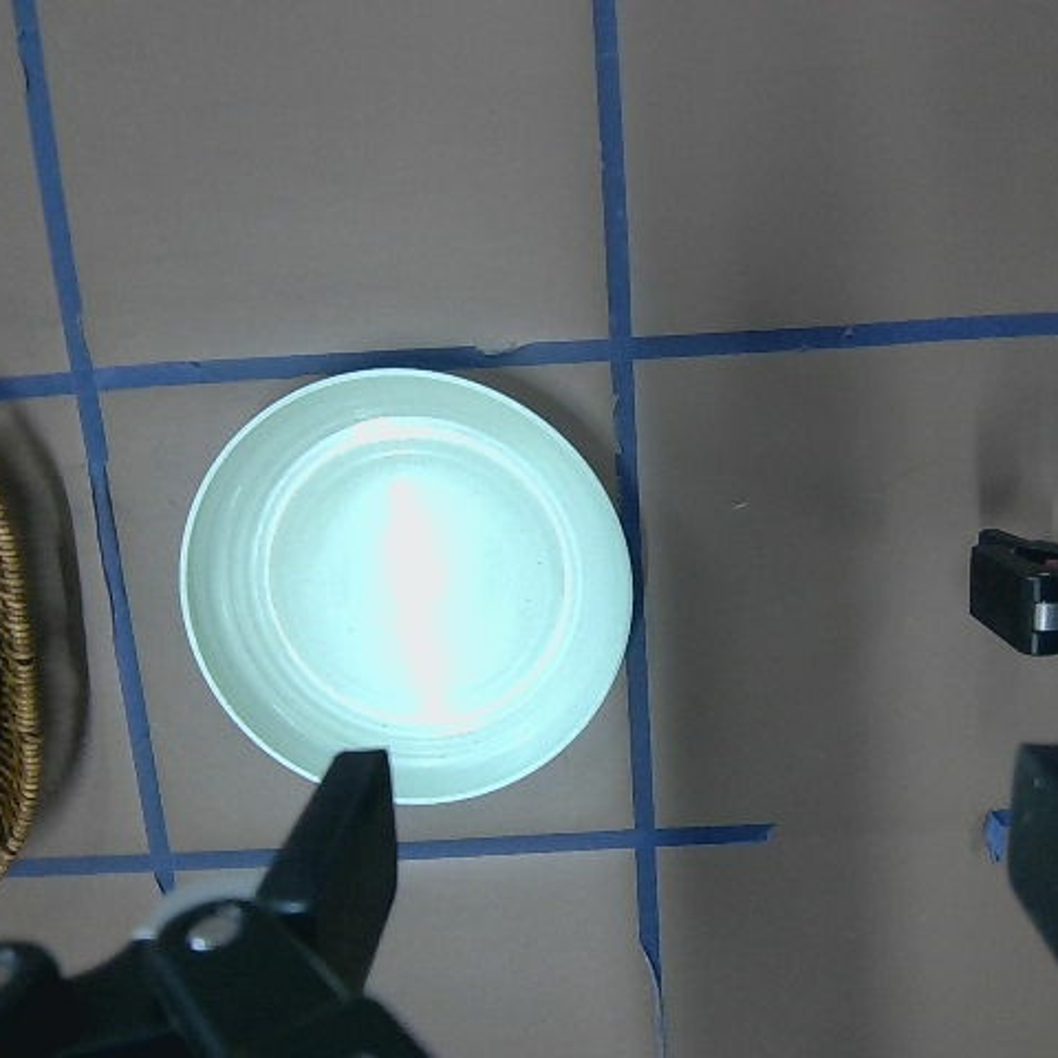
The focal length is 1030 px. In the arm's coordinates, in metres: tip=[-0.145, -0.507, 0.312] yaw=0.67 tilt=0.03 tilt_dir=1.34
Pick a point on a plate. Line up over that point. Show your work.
Plate: at (404, 574)
Where the gripper would land: (653, 480)
Offset right in the image ≈ -0.114 m
Offset up in the image ≈ -0.040 m
Image right, in the arm's axes = (cos(yaw), sin(yaw)) = (cos(0.67), sin(0.67)) = (0.784, 0.621)
Image up, in the arm's axes = (-sin(yaw), cos(yaw)) = (-0.621, 0.784)
Move = offset right × image right + offset up × image up = -0.114 × (0.784, 0.621) + (-0.040) × (-0.621, 0.784) = (-0.065, -0.102) m
Goal = tip + move = (-0.145, -0.507) + (-0.065, -0.102) = (-0.210, -0.609) m
Length of the move = √((-0.065)² + (-0.102)²) = 0.121 m
Lined up before moving (within 0.02 m)? 0.121 ≥ 0.02, so no
